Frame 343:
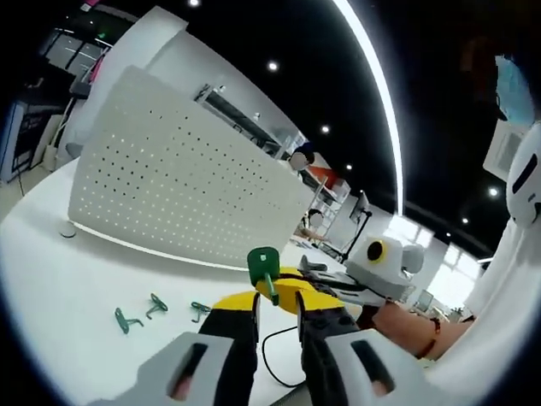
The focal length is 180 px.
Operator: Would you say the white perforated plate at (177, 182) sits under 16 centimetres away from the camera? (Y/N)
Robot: N
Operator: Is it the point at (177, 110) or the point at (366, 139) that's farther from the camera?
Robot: the point at (366, 139)
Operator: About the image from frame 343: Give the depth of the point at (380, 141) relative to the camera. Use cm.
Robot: 294.4 centimetres
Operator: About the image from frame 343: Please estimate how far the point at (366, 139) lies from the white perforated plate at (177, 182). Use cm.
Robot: 380.4 centimetres
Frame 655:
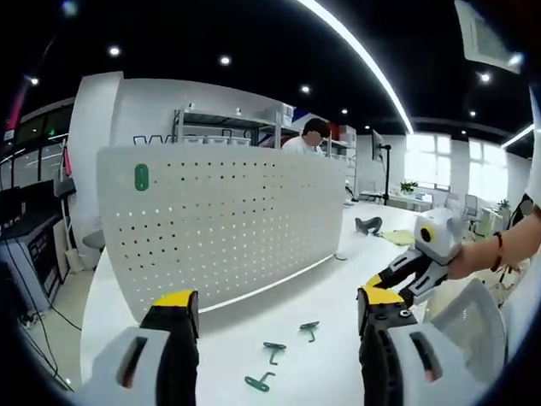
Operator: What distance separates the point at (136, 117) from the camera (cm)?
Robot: 182.7 centimetres
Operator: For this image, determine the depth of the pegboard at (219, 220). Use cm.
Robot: 35.4 centimetres
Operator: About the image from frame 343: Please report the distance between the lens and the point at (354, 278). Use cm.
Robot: 19.2 centimetres
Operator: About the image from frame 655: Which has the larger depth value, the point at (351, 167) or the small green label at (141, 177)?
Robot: the point at (351, 167)
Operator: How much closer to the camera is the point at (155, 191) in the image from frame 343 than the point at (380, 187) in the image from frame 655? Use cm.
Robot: 429.6 centimetres
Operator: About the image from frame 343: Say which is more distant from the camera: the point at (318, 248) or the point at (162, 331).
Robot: the point at (318, 248)
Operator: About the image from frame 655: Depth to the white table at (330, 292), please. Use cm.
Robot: 44.4 centimetres
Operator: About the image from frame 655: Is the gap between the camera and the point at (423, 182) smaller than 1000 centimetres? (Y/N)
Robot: Y
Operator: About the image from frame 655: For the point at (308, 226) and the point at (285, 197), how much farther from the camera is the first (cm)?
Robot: 7.9 centimetres
